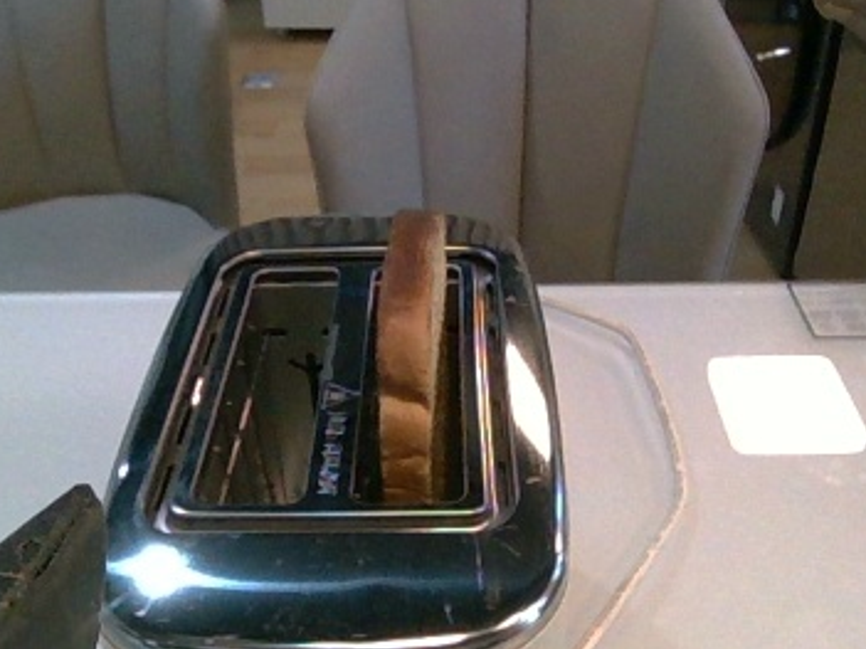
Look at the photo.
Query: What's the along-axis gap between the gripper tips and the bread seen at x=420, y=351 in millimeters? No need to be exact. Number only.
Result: 207
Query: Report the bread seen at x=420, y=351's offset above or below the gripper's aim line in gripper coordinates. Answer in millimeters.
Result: 111 down
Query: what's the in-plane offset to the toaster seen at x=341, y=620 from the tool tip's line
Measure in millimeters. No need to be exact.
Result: 32 left, 145 down
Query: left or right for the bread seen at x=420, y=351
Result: left
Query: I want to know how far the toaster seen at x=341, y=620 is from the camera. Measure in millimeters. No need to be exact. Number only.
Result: 276
